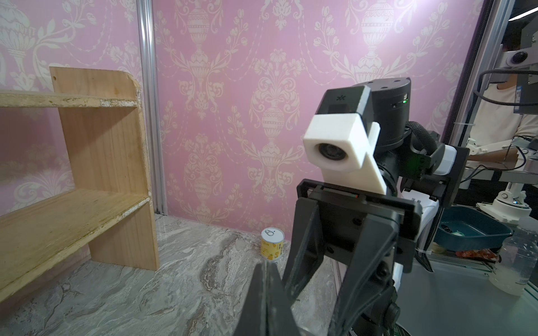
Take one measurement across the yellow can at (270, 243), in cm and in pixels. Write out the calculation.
True size ~ 6.9 cm
Edges: (261, 243), (283, 244)
Size in the image = sqrt((283 - 261)**2 + (244 - 243)**2) = 22 px
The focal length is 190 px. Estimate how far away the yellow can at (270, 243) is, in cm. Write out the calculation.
Distance from the camera = focal length * true size / size in the image = 190 * 6.9 / 22 = 59.6 cm
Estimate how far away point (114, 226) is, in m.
0.502
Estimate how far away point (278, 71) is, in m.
0.619
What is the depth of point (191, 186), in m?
0.801
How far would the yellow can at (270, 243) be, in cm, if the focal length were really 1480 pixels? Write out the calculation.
Distance from the camera = focal length * true size / size in the image = 1480 * 6.9 / 22 = 464.2 cm
